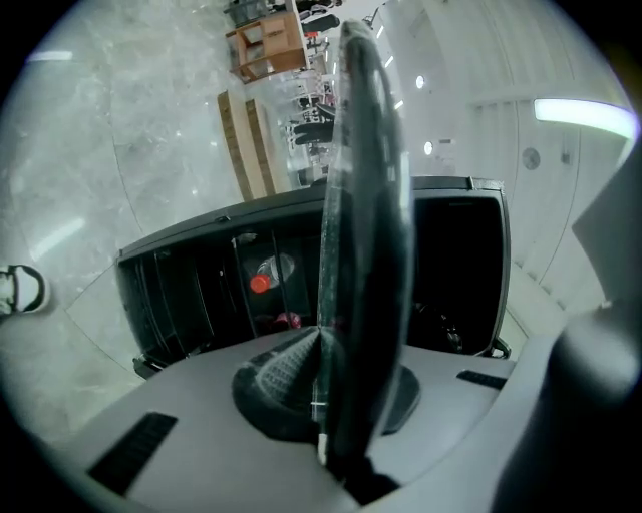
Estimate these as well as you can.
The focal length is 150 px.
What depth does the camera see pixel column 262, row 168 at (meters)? Around 1.439 m.
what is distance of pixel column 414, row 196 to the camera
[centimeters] About 20.0 cm from the camera.
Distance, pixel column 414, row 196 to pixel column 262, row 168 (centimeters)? I'd say 167.0 cm.
